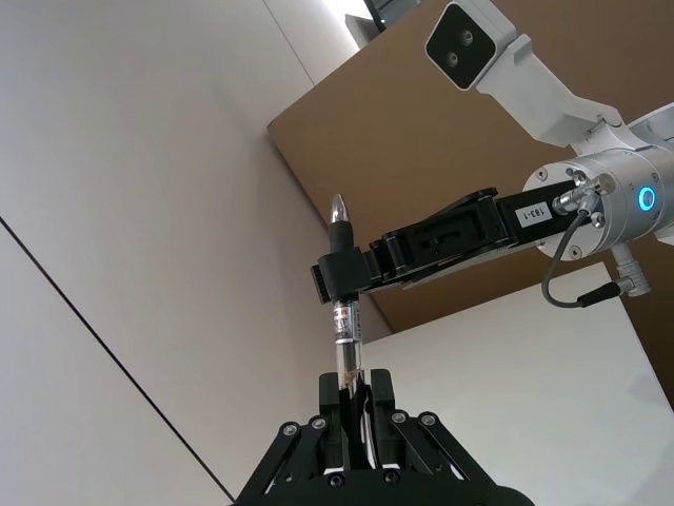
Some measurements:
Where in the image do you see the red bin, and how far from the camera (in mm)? I'd need a view that shows the red bin, and this one doesn't.
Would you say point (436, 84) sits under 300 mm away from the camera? no
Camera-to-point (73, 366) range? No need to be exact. About 462 mm.
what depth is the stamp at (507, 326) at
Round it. I can't see the stamp here.
